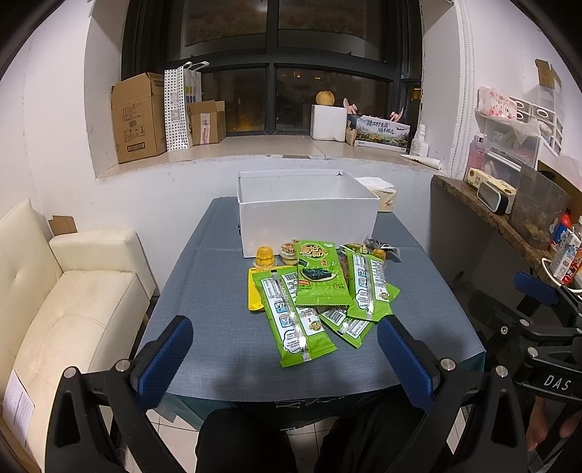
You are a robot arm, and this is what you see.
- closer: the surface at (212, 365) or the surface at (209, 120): surface at (212, 365)
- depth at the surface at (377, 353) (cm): 28.5
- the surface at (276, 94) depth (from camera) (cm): 99.3
